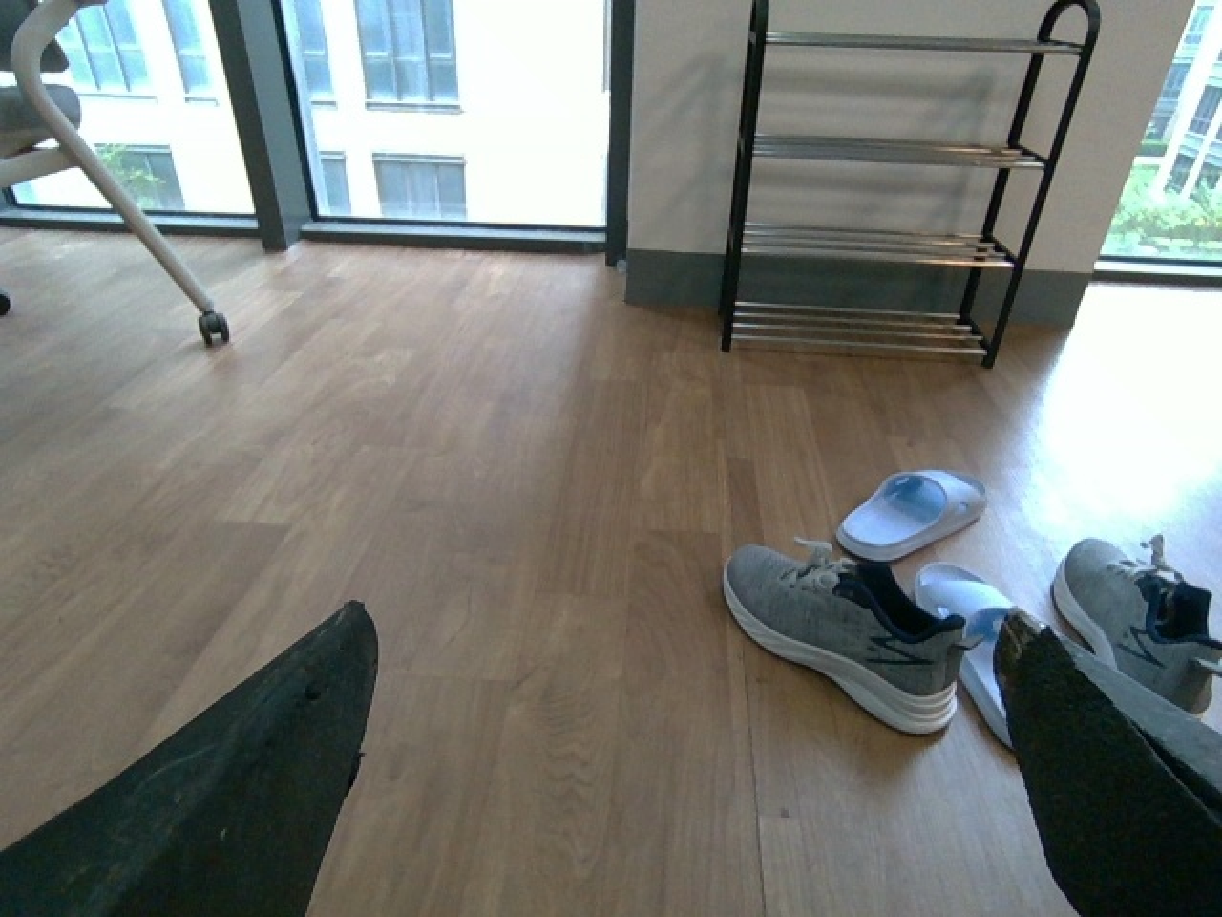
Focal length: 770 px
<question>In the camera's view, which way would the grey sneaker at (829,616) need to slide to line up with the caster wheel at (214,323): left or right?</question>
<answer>left</answer>
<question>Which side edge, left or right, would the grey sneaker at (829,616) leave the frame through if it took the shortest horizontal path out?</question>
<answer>right</answer>
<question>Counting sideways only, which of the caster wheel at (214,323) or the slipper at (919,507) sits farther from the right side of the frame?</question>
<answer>the caster wheel</answer>
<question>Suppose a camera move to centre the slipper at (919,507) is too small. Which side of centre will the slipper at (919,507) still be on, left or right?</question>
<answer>right</answer>
